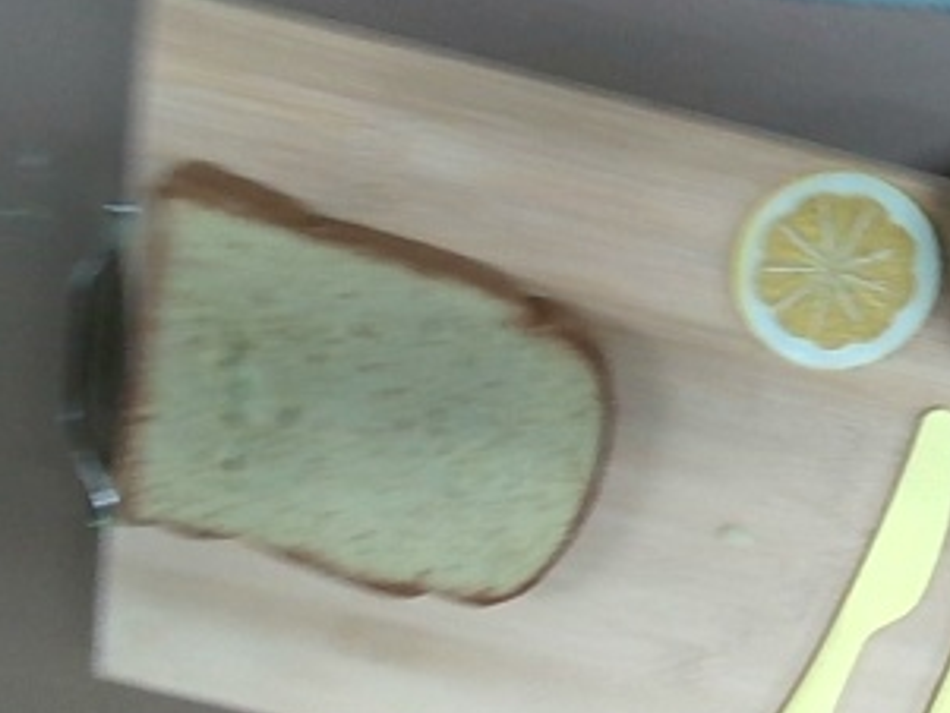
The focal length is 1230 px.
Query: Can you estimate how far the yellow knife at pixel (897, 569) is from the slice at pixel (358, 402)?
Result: about 7.0 in
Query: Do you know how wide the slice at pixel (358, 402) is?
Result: about 5.6 in
